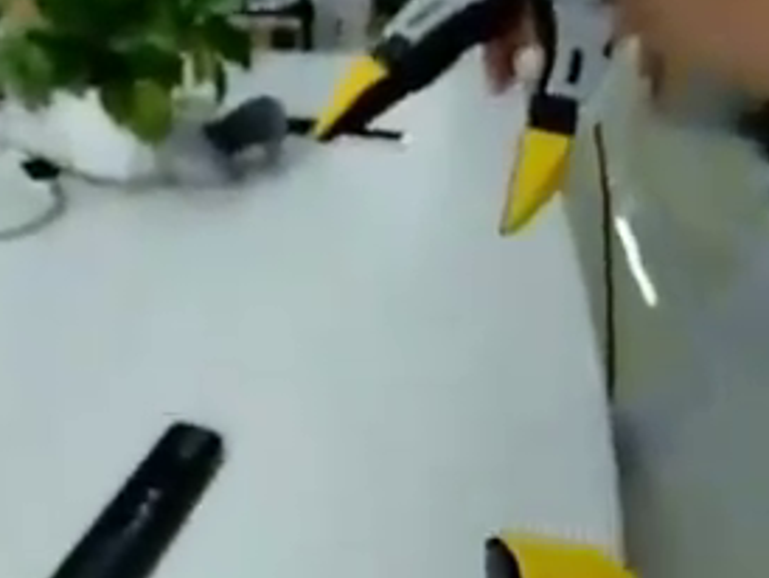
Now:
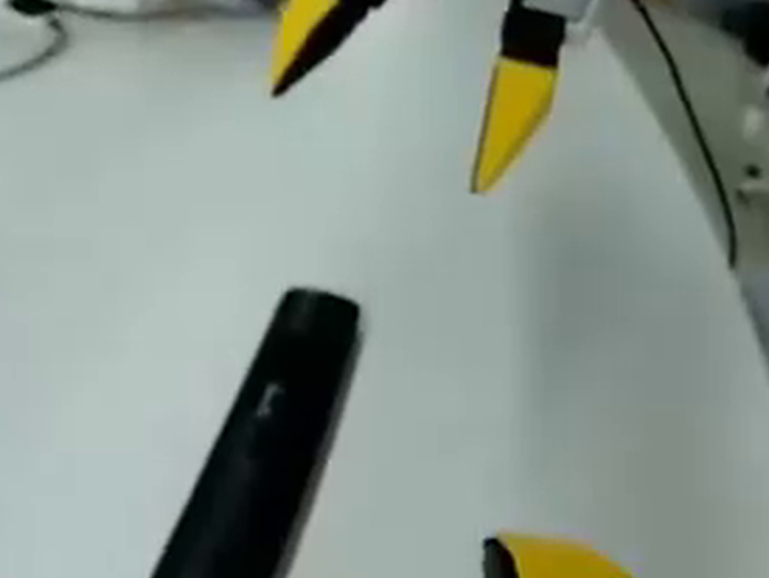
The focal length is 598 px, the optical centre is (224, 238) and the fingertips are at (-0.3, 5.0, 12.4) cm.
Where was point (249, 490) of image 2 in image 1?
[126, 551]
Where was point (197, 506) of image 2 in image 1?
[84, 559]
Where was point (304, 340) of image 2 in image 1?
[185, 463]
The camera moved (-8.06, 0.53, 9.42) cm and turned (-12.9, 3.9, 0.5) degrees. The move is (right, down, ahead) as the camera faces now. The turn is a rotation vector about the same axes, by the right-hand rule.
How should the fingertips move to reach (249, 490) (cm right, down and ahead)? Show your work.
Match in image 1: (126, 551)
Lens distortion: too large to triangulate
Depth: about 20.1 cm
Right of the camera: about 0.9 cm
Down from the camera: about 9.0 cm
Offset = (right, down, depth) - fingertips = (0.9, 9.0, 20.1) - (-0.3, 5.0, 12.4) = (1.2, 4.0, 7.7) cm
Between the fingers? no
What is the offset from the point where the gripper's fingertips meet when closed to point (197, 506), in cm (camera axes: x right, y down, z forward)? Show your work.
Match in image 1: (84, 559)
Lens distortion: too large to triangulate
Depth: about 19.7 cm
Right of the camera: about -1.0 cm
Down from the camera: about 9.5 cm
Offset = (right, down, depth) - fingertips = (-1.0, 9.5, 19.7) - (-0.3, 5.0, 12.4) = (-0.7, 4.5, 7.3) cm
Between the fingers? no
